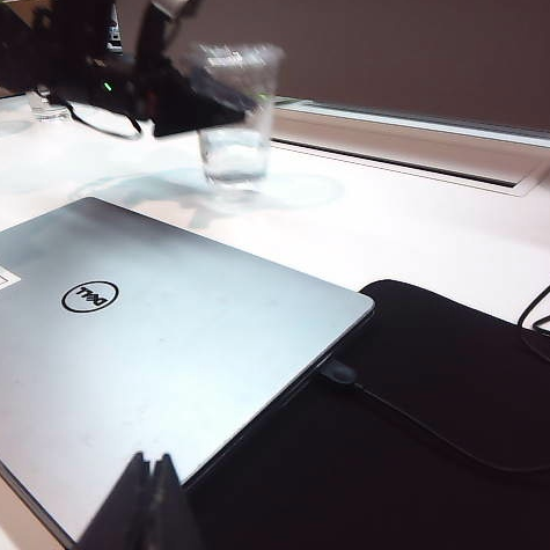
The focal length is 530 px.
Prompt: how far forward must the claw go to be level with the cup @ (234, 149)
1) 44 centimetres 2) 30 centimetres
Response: 1

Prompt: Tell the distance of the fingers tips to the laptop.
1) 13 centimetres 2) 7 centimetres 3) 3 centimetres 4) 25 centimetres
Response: 4

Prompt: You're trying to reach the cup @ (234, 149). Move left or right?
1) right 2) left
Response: 1

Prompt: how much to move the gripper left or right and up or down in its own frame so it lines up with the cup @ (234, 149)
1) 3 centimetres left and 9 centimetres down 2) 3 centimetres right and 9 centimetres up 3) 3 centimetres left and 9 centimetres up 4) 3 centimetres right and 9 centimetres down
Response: 4

